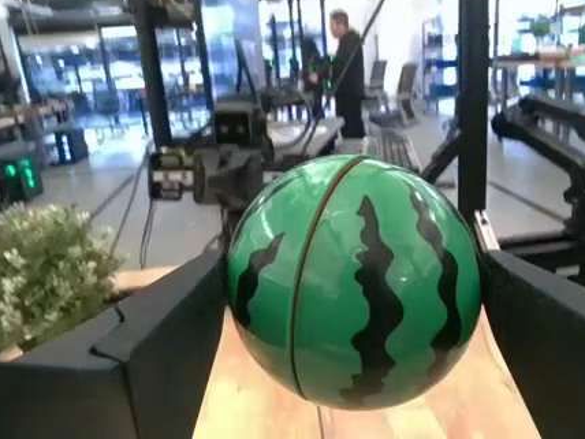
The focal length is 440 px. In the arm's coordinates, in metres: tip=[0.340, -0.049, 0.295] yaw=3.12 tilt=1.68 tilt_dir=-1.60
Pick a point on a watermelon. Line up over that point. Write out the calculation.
Watermelon: pixel (354, 279)
Spot straight below the gripper: (360, 274)
Error right in the image ≈ -0.003 m
Error up in the image ≈ -0.023 m
Image right, in the arm's axes = (cos(yaw), sin(yaw)) = (cos(3.12), sin(3.12)) = (-1.000, 0.022)
Image up, in the arm's axes = (-sin(yaw), cos(yaw)) = (-0.022, -1.000)
Move = error right × image right + error up × image up = -0.003 × (-1.000, 0.022) + (-0.023) × (-0.022, -1.000) = (0.004, 0.023) m
Target = tip + move = (0.340, -0.049) + (0.004, 0.023) = (0.344, -0.026) m
Distance to move = √(0.004² + 0.023²) = 0.023 m
Already lined up (within 0.02 m)? 0.023 ≥ 0.02, so no
